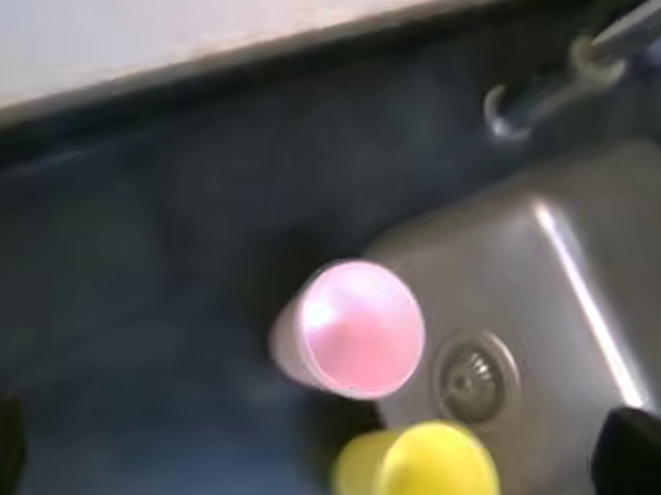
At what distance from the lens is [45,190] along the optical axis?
0.341 meters

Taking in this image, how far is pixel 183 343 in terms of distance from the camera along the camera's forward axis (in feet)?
1.195

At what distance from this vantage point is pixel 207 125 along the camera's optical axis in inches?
15.71

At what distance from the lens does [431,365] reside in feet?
1.500

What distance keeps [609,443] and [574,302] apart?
1.551 ft

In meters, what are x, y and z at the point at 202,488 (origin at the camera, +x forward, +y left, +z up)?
(0.353, 0.077, -0.144)

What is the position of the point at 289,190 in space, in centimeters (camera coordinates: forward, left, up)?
(41.9, 2.9, 3.9)

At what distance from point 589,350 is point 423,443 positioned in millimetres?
255

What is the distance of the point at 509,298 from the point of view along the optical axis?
509 millimetres

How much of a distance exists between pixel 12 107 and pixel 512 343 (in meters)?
0.399

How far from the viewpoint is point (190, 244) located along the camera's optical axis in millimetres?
378

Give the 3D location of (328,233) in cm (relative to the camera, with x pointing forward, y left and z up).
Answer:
(42.8, 0.2, 1.0)

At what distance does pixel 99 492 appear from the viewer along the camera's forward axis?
1.072 feet

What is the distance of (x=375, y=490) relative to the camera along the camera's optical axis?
326 millimetres

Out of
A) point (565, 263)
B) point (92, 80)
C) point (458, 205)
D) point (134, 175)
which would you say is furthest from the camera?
point (565, 263)

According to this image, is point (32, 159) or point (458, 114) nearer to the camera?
point (32, 159)

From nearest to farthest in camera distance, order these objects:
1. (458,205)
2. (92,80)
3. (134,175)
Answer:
(92,80) → (134,175) → (458,205)

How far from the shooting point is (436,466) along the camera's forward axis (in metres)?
0.349

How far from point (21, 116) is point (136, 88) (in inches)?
2.54

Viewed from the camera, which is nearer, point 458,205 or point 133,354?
point 133,354

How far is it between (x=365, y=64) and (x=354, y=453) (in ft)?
0.939

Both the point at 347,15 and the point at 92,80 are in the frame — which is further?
the point at 347,15

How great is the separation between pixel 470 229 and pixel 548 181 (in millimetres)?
109
